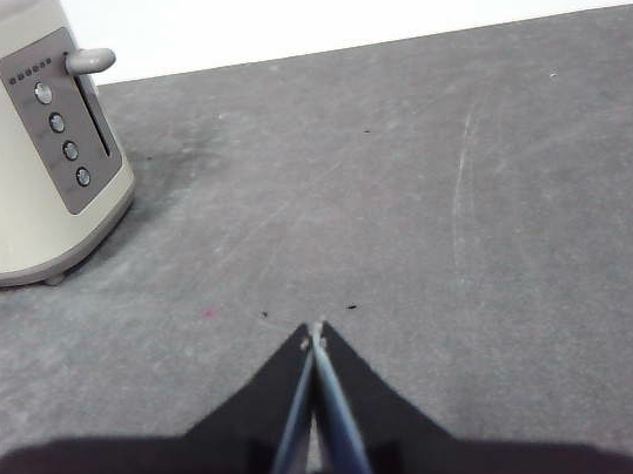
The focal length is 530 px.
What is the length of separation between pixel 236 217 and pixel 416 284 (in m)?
0.163

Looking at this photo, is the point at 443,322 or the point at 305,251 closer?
the point at 443,322

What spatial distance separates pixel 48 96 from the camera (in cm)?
34.6

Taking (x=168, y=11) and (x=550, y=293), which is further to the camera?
(x=168, y=11)

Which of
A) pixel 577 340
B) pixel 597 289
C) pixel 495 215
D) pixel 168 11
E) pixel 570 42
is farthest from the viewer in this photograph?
pixel 168 11

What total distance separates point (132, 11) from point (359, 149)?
43.5cm

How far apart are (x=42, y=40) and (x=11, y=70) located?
3.8cm

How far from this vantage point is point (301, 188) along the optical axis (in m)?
0.436

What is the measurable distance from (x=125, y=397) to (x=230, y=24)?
0.570 meters

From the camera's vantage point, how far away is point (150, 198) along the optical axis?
46.6 centimetres

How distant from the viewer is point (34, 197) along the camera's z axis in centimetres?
34.3

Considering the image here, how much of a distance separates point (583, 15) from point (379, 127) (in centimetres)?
36.4

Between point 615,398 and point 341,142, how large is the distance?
0.322m

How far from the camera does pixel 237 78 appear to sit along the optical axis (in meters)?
0.711

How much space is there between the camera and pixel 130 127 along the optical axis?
623 mm

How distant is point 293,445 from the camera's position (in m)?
0.092

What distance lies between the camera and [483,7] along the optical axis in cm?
68.3

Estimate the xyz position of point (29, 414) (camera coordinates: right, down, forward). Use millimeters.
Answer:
(-153, 95, 285)

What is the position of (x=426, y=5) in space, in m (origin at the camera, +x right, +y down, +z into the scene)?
(0.142, -0.300, 0.685)

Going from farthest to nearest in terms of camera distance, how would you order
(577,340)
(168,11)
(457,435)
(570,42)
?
(168,11), (570,42), (577,340), (457,435)

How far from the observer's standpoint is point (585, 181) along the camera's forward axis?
0.372 metres

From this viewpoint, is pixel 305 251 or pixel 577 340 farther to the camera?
pixel 305 251

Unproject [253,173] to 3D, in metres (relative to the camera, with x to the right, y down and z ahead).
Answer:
(-0.057, -0.058, 0.474)
